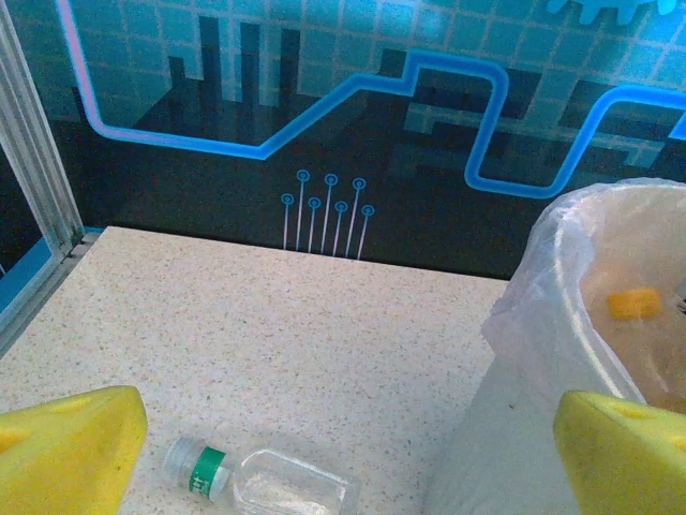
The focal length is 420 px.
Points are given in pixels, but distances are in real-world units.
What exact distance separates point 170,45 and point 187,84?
1.64 inches

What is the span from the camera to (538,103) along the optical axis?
46.7 cm

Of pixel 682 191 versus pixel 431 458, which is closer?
pixel 682 191

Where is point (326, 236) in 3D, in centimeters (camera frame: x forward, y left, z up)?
(60.2, 2.4, 2.9)

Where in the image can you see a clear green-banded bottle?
(263, 485)

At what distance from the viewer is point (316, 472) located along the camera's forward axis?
385mm

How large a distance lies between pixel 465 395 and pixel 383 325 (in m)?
0.128

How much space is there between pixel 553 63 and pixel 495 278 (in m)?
0.306

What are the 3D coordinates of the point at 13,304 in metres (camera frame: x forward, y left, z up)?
(0.504, 0.403, -0.058)

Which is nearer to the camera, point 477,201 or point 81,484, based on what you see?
point 81,484

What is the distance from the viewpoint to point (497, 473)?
234 mm

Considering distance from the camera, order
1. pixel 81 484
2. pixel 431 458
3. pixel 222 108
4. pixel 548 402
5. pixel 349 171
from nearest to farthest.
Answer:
1. pixel 81 484
2. pixel 548 402
3. pixel 431 458
4. pixel 222 108
5. pixel 349 171

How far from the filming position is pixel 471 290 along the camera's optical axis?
1.983ft

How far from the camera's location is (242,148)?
522 mm

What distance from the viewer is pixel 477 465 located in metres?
0.265

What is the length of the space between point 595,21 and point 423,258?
34.0 centimetres

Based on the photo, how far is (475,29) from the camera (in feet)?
1.388

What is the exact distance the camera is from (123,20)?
0.436m
